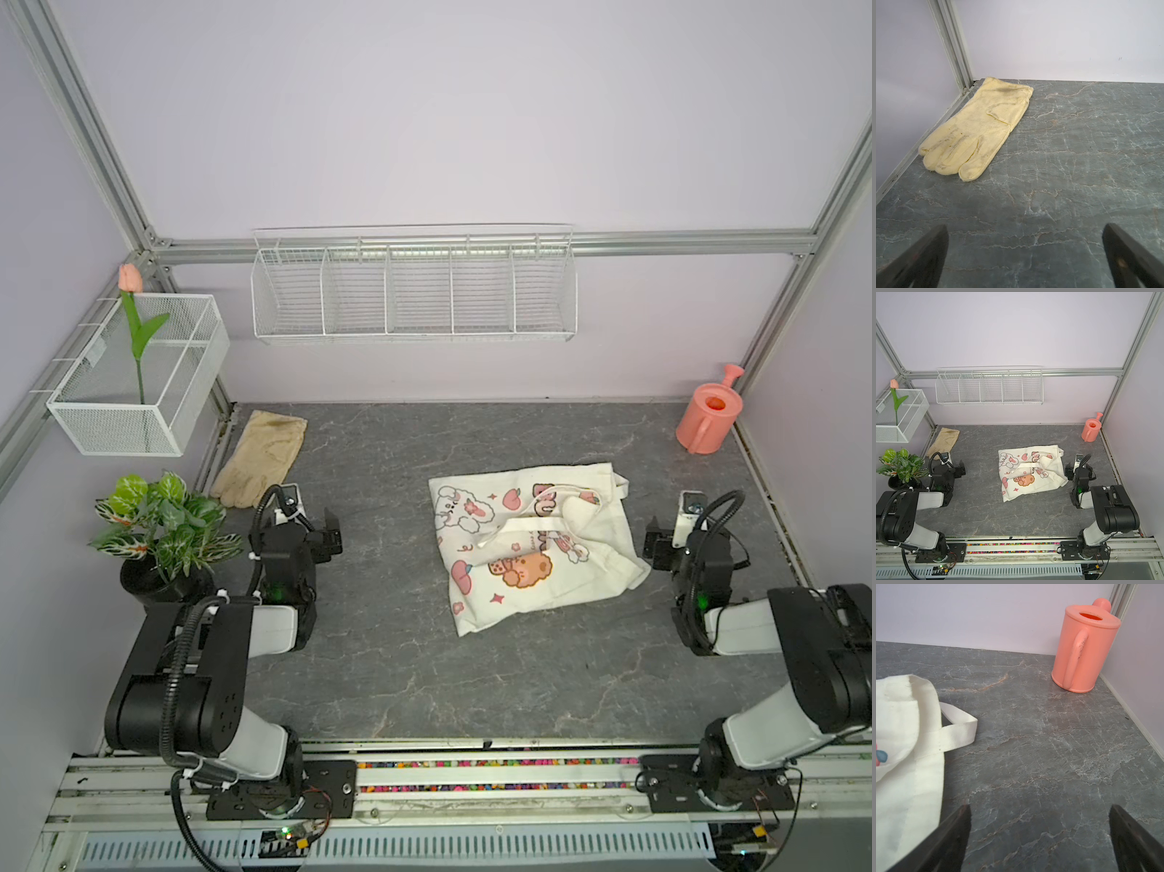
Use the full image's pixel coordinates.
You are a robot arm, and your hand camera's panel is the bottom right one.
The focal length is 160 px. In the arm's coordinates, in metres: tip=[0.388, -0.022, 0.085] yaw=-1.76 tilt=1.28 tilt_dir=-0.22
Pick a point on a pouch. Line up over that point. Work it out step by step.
Pouch: pixel (882, 734)
Where the gripper would land: (1029, 847)
Offset right in the picture ≈ -0.147 m
Offset up in the picture ≈ 0.070 m
Picture right, in the arm's axes = (cos(yaw), sin(yaw)) = (cos(-1.76), sin(-1.76)) = (-0.188, -0.982)
Picture up, in the arm's axes = (-sin(yaw), cos(yaw)) = (0.982, -0.188)
Move = offset right × picture right + offset up × picture up = -0.147 × (-0.188, -0.982) + 0.070 × (0.982, -0.188) = (0.096, 0.131) m
Target = tip + move = (0.388, -0.022) + (0.096, 0.131) = (0.484, 0.109) m
Length of the move = √(0.096² + 0.131²) = 0.162 m
Already lined up (within 0.02 m)? 0.162 ≥ 0.02, so no
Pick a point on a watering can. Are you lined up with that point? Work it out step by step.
Watering can: pixel (1084, 651)
Where the gripper would land: (1029, 847)
Offset right in the picture ≈ 0.074 m
Offset up in the picture ≈ 0.242 m
Picture right, in the arm's axes = (cos(yaw), sin(yaw)) = (cos(-1.76), sin(-1.76)) = (-0.188, -0.982)
Picture up, in the arm's axes = (-sin(yaw), cos(yaw)) = (0.982, -0.188)
Move = offset right × picture right + offset up × picture up = 0.074 × (-0.188, -0.982) + 0.242 × (0.982, -0.188) = (0.224, -0.118) m
Target = tip + move = (0.388, -0.022) + (0.224, -0.118) = (0.612, -0.140) m
Length of the move = √(0.224² + (-0.118)²) = 0.253 m
Lined up (within 0.02 m)? 0.253 ≥ 0.02, so no
